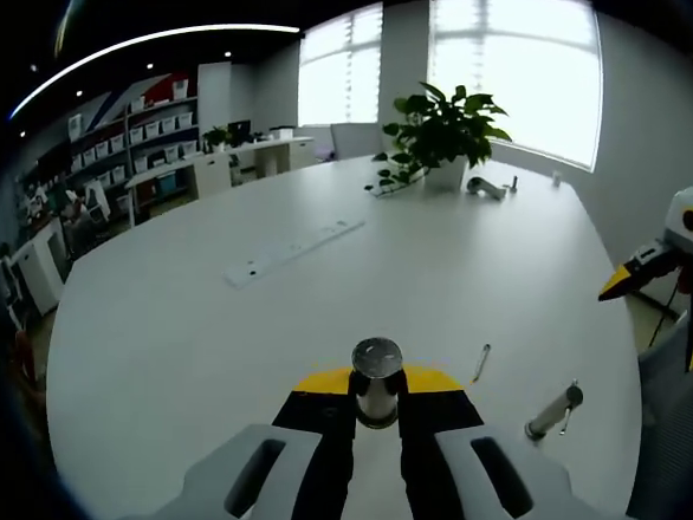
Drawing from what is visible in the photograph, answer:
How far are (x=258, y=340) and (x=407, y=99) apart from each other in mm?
764

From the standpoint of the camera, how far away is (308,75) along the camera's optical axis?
3187 mm

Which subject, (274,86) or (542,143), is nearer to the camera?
(542,143)

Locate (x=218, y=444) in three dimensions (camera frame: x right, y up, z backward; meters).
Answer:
(-0.118, -0.160, -0.154)

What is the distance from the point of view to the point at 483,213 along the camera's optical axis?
0.584 meters

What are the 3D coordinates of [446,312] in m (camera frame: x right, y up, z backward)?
(0.124, -0.066, -0.291)

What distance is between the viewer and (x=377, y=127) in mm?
1621

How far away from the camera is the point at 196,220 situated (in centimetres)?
59.2

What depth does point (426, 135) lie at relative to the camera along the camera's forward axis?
2.229 ft

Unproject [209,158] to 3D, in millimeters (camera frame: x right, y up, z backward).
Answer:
(-1453, 1038, -2193)

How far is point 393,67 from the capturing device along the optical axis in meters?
2.184

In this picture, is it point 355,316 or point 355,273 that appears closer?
point 355,316

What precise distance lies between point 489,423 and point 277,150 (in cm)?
344.9

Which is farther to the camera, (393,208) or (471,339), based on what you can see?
(393,208)

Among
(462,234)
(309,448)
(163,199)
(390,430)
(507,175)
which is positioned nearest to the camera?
(309,448)

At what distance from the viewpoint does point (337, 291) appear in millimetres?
336

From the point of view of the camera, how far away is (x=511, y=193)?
78.9 cm

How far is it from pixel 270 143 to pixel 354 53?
1.662 m

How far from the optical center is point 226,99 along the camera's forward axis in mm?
3879

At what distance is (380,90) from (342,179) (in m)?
2.349

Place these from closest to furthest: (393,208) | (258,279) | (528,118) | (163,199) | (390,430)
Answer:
(390,430)
(258,279)
(393,208)
(528,118)
(163,199)

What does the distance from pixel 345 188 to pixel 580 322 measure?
69.7cm

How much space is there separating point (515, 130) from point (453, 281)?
227.0cm
